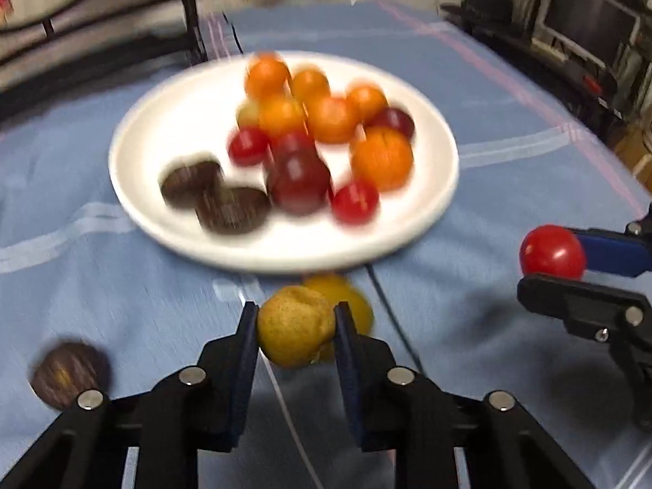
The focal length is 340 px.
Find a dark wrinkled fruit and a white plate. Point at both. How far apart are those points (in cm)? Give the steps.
Dark wrinkled fruit: pixel (224, 211), depth ~ 18.5 cm
White plate: pixel (185, 117), depth ~ 27.5 cm
Gap in the image plane ~ 10.6 cm
Depth gap = 27.5 - 18.5 = 9.0 cm
Straight-line distance = sqrt(gap in the image plane**2 + depth gap**2) = sqrt(10.6**2 + 9.0**2) = 13.9 cm
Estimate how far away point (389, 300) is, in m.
0.18
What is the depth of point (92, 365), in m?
0.14
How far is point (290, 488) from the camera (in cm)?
11.9
